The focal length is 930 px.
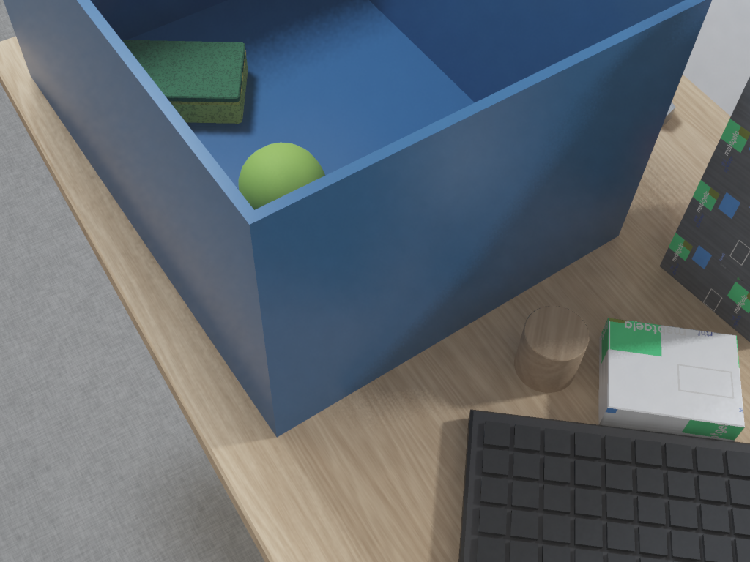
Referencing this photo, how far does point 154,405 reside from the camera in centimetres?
131.3

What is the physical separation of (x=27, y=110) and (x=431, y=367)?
39.9cm

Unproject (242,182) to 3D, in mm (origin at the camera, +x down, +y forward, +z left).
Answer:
(-69, 658, 94)

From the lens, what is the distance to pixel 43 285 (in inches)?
56.08

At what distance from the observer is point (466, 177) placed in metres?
0.506

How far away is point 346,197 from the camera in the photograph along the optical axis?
452mm

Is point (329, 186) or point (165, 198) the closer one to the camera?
point (329, 186)

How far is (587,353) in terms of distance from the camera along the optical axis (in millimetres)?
645

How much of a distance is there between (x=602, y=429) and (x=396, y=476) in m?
0.135

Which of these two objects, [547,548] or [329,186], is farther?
[547,548]

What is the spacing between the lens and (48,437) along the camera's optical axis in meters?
1.281

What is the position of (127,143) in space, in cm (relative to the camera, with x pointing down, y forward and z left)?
(-8.4, 57.2, 15.2)

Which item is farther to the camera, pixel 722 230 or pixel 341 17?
pixel 341 17

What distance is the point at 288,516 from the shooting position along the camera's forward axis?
0.571 metres

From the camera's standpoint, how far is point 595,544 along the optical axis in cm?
54.9

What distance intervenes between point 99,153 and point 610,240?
0.381 m

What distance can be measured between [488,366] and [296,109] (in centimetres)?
27.7

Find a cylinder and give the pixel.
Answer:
(551,348)
